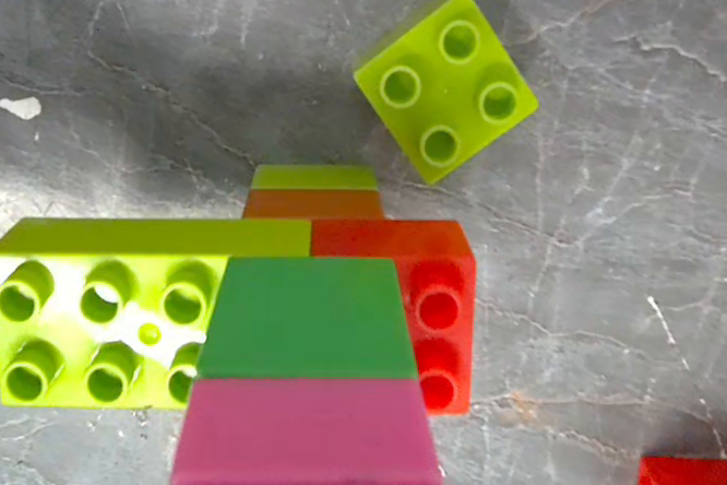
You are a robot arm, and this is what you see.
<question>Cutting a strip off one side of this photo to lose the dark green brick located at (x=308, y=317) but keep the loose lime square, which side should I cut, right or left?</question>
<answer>left</answer>
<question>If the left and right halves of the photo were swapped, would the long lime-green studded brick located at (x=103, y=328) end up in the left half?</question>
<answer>no</answer>
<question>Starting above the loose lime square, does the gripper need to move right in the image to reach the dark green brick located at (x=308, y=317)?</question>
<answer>no</answer>
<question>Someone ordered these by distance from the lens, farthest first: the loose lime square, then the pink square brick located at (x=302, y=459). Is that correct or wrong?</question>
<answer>correct</answer>
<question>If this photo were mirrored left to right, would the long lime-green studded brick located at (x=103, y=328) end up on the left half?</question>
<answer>no</answer>
